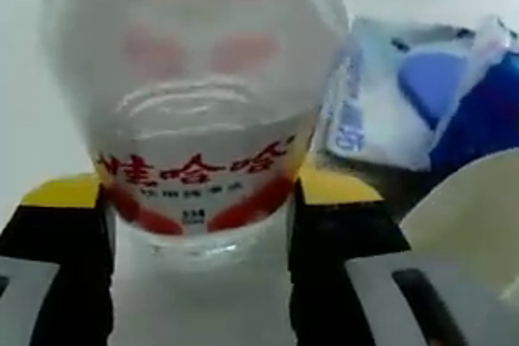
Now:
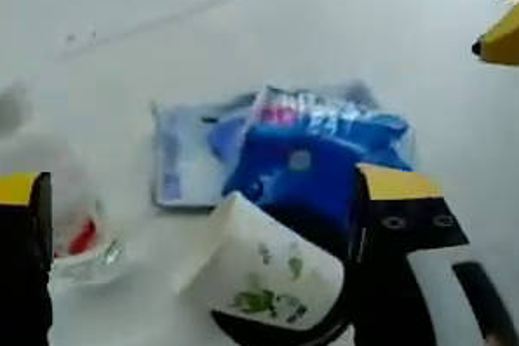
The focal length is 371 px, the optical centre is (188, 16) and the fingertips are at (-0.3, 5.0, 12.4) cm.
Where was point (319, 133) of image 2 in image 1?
out of view
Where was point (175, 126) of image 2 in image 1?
[360, 42]
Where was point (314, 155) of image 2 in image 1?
out of view
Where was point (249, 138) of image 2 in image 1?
[484, 80]
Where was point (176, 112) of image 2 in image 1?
[361, 25]
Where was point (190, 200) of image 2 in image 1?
[373, 154]
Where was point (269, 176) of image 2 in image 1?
[491, 135]
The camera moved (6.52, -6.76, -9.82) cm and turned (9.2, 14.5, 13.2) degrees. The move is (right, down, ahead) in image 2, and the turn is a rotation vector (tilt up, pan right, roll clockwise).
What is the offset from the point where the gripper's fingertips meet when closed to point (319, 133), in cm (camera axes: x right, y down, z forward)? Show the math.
Match in image 1: out of view, so can't triangulate
Depth ≈ 25.3 cm
Right of the camera ≈ 9.7 cm
Down from the camera ≈ 8.6 cm
From the fingertips = (right, down, depth) - fingertips = (9.7, 8.6, 25.3) - (-0.3, 5.0, 12.4) = (10.0, 3.6, 12.9) cm
Between the fingers? no
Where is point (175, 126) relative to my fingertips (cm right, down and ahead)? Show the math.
Match in image 1: (360, 42)
Lens distortion: too large to triangulate
Depth ≈ 32.2 cm
Right of the camera ≈ -1.2 cm
Down from the camera ≈ 9.8 cm
From the fingertips = (right, down, depth) - fingertips = (-1.2, 9.8, 32.2) - (-0.3, 5.0, 12.4) = (-0.9, 4.8, 19.8) cm
Between the fingers? no
